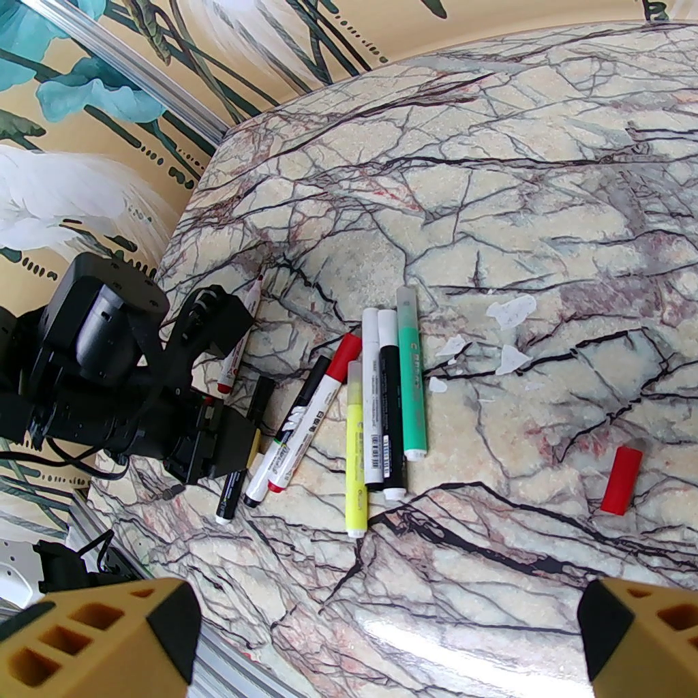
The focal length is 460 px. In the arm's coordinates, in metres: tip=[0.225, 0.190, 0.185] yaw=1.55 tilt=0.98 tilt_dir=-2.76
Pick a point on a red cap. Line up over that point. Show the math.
Red cap: at (620, 481)
Where the gripper would land: (561, 541)
Error right in the image ≈ 0.038 m
Error up in the image ≈ 0.031 m
Image right, in the arm's axes = (cos(yaw), sin(yaw)) = (cos(1.55), sin(1.55)) = (0.021, 1.000)
Image up, in the arm's axes = (-sin(yaw), cos(yaw)) = (-1.000, 0.021)
Move = error right · image right + error up · image up = 0.038 · (0.021, 1.000) + 0.031 · (-1.000, 0.021) = (-0.030, 0.039) m
Goal = tip + move = (0.225, 0.190) + (-0.030, 0.039) = (0.195, 0.229) m
Distance to move = √((-0.030)² + 0.039²) = 0.049 m
Lined up before moving (within 0.02 m)? 0.049 ≥ 0.02, so no
